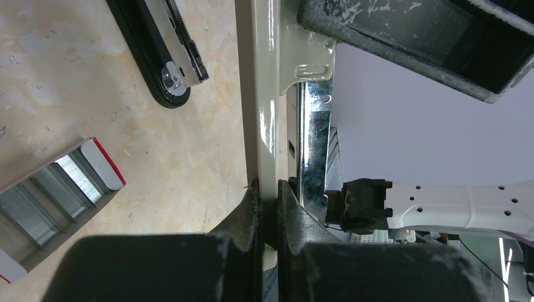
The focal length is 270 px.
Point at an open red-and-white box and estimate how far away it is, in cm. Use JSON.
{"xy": [104, 163], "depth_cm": 17.3}
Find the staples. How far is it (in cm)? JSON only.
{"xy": [28, 211], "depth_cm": 14.0}
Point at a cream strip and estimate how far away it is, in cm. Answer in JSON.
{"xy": [264, 113], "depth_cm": 10.2}
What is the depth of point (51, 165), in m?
0.150
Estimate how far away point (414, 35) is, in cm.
9.1
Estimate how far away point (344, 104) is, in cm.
73.0
